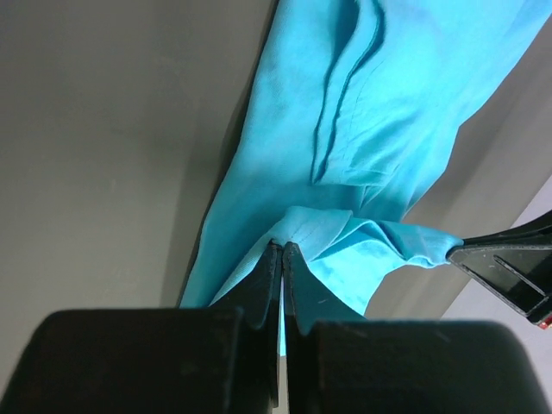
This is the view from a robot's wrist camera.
<question>Less than 20 inches between the lens and the surface at [410, 115]? (yes/no)</question>
<answer>yes</answer>
<question>Of the surface at [130, 300] and the surface at [447, 277], which has the smaller depth?</question>
<answer>surface at [130, 300]</answer>
<question>Relative to the camera, is the surface at [513, 78] nearer than the surface at [295, 282]? (yes/no)</question>
<answer>no</answer>
<question>Work out how far the surface at [45, 90] is from the camera's viewpoint. Report lengths in inches. Leave out the unit.</question>
<answer>4.3</answer>
<question>Estimate, in the real 3D scene, the distance from the surface at [45, 90] to the surface at [513, 78]. Report lengths in inches. Leave out the unit.</question>
<answer>13.8</answer>
